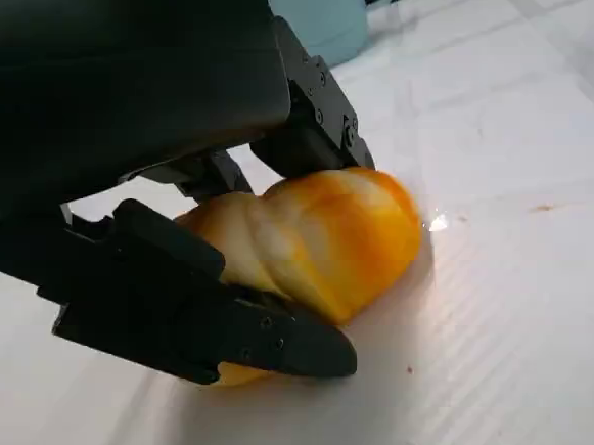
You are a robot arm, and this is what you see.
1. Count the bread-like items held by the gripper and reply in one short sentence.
The gripper is holding one bread-like item.
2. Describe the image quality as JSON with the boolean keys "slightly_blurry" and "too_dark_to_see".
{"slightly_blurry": true, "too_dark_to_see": false}
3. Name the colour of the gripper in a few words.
Black
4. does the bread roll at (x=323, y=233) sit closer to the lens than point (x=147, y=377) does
Yes
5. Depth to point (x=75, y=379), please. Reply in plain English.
Somewhere near 18.6 cm.
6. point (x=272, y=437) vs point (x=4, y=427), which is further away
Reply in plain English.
Looks like point (x=4, y=427).
